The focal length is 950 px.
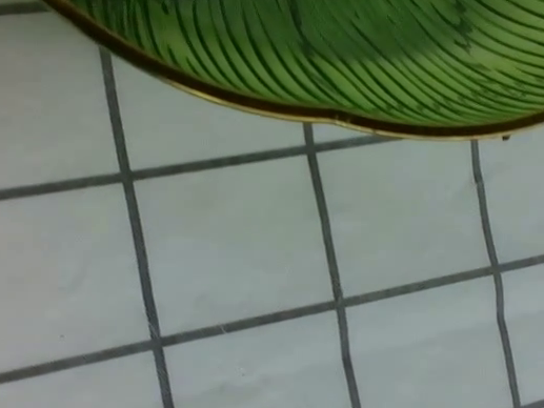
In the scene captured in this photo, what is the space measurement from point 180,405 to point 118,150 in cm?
6.2

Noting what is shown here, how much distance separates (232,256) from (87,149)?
4.3cm

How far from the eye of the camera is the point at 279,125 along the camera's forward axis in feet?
0.785

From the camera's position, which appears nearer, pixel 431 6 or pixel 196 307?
pixel 196 307

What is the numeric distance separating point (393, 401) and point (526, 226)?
63 mm

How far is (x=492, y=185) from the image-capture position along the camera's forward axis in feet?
0.859

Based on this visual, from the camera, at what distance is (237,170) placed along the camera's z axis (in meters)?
0.234

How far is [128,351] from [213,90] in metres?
0.069

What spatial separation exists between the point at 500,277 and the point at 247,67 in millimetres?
96

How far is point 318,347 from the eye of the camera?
0.239 metres

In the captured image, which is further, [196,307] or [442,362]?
[442,362]

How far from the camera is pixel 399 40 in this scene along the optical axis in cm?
24.5

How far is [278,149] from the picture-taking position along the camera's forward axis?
239mm

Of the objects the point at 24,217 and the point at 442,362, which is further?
the point at 442,362

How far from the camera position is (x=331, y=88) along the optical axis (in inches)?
8.73

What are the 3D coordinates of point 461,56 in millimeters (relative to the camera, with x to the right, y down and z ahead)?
(49, -38, 248)

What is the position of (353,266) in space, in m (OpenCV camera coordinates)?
(0.021, 0.016, 0.244)

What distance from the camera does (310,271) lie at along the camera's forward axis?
0.240 m

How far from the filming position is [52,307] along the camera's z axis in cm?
21.5

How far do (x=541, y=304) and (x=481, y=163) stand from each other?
4.4 cm

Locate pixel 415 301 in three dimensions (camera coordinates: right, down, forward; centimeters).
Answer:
(3.8, 2.6, 25.0)
